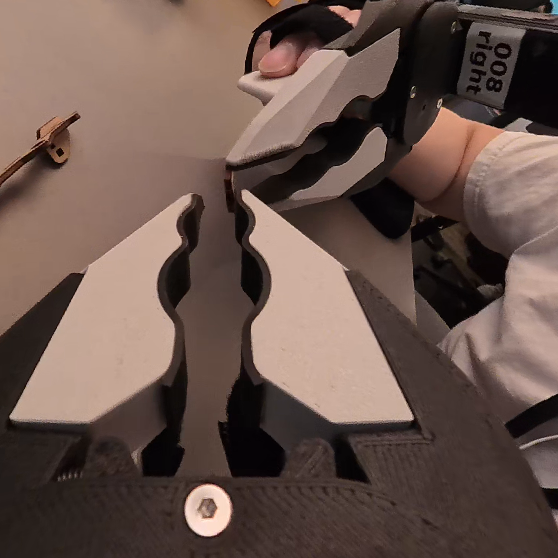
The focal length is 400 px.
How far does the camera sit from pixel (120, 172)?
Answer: It's about 20.7 cm away.
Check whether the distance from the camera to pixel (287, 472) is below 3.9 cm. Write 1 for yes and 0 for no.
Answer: 0
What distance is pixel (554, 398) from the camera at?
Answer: About 31.3 cm.
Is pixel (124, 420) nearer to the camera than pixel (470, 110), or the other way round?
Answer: Looks like pixel (124, 420).
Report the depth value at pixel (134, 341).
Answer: Estimated at 7.6 cm.
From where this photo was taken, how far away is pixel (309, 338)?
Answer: 8.2 cm from the camera.
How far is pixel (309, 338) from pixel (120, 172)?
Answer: Around 17.3 cm, point to point.
